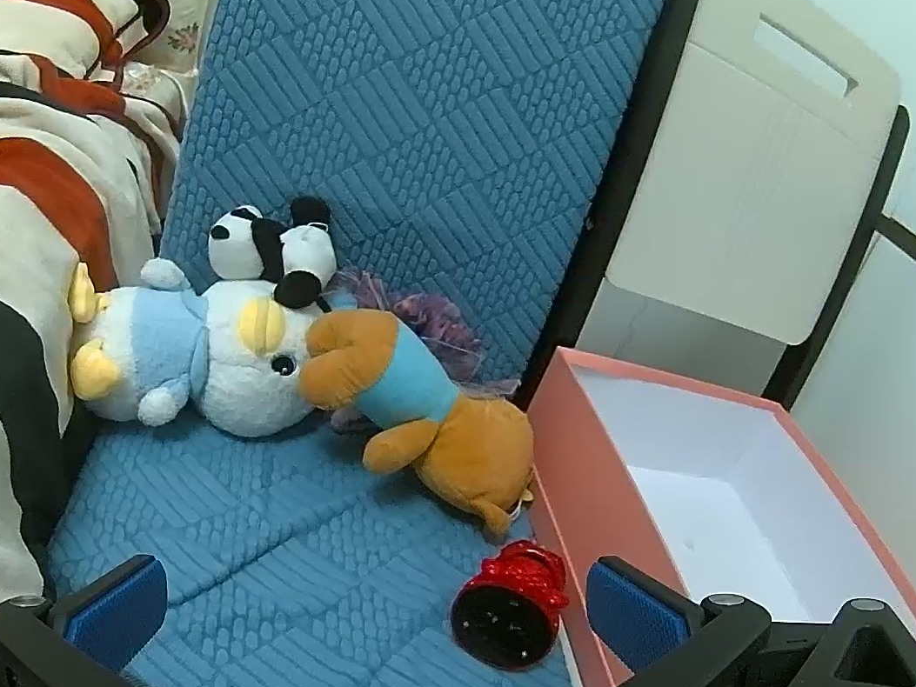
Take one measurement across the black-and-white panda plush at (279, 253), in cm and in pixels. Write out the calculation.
Real size ~ 10.1 cm
Opposite edges: (209, 253), (334, 253)
Size in pixels = 334 - 209 = 125 px
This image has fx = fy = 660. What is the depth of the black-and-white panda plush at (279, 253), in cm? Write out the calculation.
Distance from the camera = focal length * real size / size in pixels = 660 * 10.1 / 125 = 53.3 cm
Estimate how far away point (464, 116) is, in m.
0.491
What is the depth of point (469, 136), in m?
0.500
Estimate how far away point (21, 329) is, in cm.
36.3
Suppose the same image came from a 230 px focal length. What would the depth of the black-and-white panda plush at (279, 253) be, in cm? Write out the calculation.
Distance from the camera = focal length * real size / size in pixels = 230 * 10.1 / 125 = 18.6 cm
